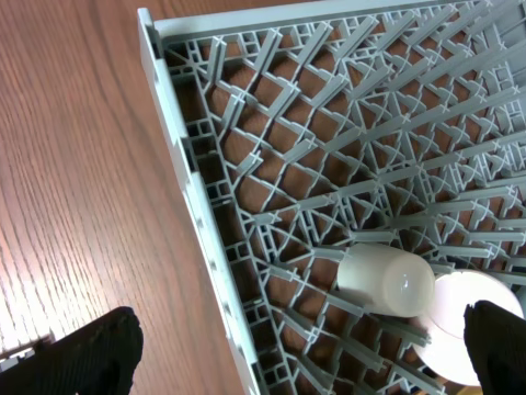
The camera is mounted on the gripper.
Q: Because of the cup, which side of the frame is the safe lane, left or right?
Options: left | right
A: left
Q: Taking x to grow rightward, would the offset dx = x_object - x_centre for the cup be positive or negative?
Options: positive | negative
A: positive
